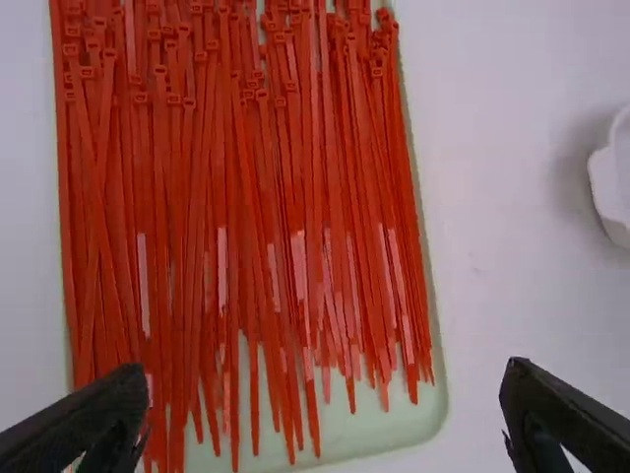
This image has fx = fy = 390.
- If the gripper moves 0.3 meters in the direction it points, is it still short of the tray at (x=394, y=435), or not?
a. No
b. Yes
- a
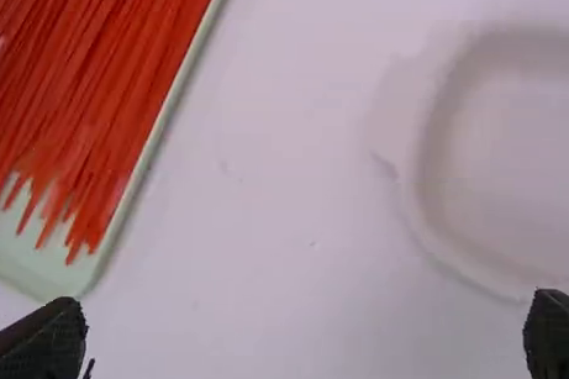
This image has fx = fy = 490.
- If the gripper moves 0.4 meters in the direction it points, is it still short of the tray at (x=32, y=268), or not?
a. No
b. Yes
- a
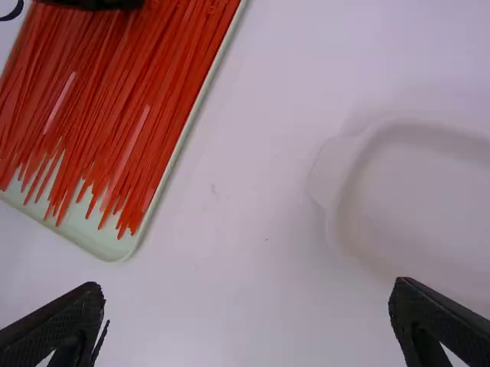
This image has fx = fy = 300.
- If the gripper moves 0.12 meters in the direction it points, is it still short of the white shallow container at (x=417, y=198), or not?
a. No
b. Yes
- b
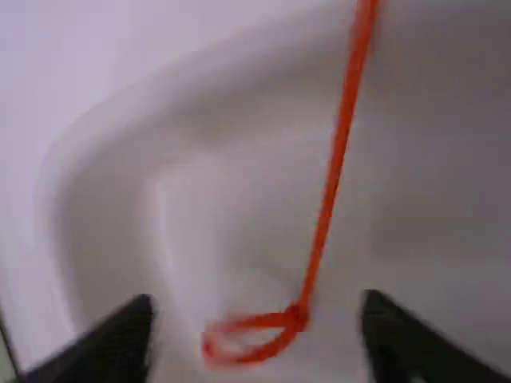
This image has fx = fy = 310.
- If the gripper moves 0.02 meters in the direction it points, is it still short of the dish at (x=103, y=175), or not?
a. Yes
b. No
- a
